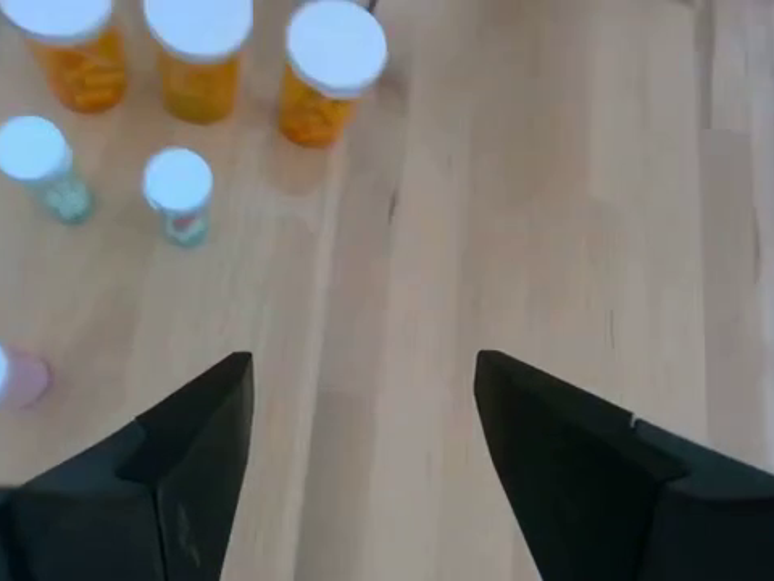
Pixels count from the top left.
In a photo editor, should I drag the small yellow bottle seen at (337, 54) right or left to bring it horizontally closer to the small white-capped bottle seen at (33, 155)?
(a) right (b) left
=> (b)
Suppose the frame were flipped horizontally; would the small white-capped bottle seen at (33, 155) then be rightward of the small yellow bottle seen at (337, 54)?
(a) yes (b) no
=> (a)
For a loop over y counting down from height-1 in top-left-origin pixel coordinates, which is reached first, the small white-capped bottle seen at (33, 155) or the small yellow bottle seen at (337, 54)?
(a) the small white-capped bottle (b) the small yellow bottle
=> (a)
